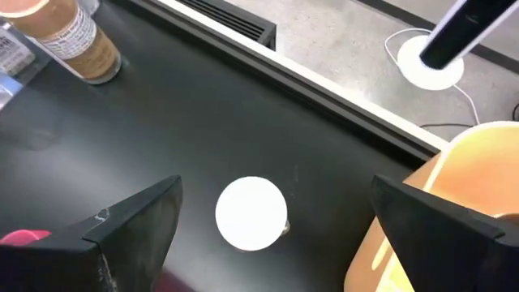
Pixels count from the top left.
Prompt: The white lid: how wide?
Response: 0.047 m

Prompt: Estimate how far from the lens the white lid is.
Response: 0.169 m

